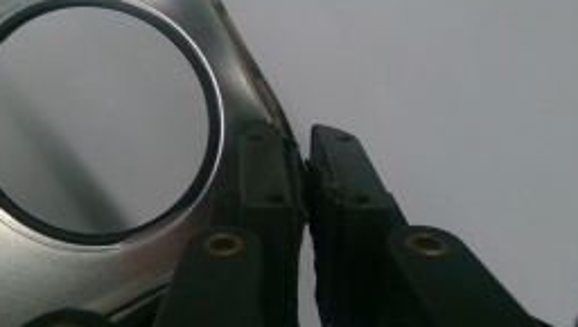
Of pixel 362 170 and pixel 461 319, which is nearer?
pixel 461 319

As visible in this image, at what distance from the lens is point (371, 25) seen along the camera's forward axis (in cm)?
20.6

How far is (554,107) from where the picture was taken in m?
0.227

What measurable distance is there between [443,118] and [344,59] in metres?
0.048

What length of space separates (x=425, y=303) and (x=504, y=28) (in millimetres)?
202

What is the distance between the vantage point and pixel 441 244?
0.244 feet

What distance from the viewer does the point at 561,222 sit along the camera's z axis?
8.44 inches

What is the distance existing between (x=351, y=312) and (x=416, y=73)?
14.6 cm

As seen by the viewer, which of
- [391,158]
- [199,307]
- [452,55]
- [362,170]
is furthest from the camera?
[452,55]

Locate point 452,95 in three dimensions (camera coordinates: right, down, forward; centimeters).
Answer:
(6.9, -2.9, 21.1)

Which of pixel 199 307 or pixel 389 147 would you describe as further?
pixel 389 147

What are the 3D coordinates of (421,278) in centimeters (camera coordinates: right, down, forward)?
(1.7, 1.5, 6.6)

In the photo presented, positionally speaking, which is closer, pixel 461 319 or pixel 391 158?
pixel 461 319

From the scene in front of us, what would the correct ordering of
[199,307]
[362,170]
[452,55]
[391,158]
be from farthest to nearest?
[452,55], [391,158], [362,170], [199,307]

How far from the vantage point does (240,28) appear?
7.32 inches

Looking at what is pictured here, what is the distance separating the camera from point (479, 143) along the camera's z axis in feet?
0.689

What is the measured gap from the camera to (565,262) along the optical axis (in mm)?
210

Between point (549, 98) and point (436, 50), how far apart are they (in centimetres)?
5.8

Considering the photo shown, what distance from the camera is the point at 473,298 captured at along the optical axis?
6.3 cm

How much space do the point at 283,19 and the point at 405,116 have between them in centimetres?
6.3

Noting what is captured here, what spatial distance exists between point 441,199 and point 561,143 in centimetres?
6.9

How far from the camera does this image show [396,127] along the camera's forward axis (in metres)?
0.199

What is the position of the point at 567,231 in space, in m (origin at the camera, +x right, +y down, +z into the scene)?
(0.116, 0.028, 0.214)
